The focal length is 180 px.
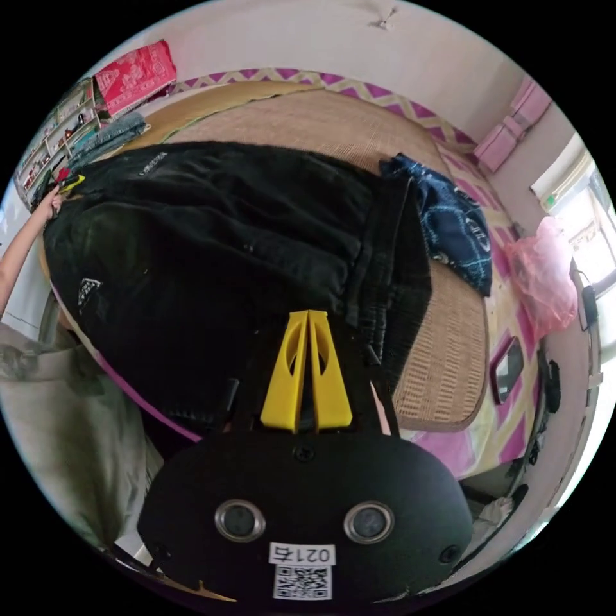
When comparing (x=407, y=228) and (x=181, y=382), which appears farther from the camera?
(x=407, y=228)

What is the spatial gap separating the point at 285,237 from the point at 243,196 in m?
0.17

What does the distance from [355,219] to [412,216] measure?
0.454 feet

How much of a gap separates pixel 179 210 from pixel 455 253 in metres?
0.65

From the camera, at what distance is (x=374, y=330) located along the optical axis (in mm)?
280

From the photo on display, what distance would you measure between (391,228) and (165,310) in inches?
18.88

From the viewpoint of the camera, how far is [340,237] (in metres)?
0.33

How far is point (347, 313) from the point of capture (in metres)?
0.29

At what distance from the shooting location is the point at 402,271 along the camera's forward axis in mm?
328

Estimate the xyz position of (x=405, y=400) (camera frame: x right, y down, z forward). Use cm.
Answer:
(18.7, 16.8, 30.1)

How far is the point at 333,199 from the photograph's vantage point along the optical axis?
1.238 feet

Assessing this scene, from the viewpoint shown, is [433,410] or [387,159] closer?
[433,410]

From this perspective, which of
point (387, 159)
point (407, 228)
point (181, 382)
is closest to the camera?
point (181, 382)

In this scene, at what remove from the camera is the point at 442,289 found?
15.63 inches

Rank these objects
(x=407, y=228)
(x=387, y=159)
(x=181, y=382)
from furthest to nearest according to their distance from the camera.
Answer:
(x=387, y=159)
(x=407, y=228)
(x=181, y=382)

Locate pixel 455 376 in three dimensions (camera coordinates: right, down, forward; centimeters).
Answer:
(34.3, 14.6, 33.0)

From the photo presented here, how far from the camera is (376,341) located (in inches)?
10.67

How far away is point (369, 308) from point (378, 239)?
16.0 centimetres

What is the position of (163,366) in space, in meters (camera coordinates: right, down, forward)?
(-0.244, 0.087, 0.240)

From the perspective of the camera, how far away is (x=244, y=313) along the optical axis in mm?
284

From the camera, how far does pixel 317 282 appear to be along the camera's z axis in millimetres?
294

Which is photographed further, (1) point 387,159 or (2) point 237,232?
(1) point 387,159

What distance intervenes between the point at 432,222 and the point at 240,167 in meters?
0.53
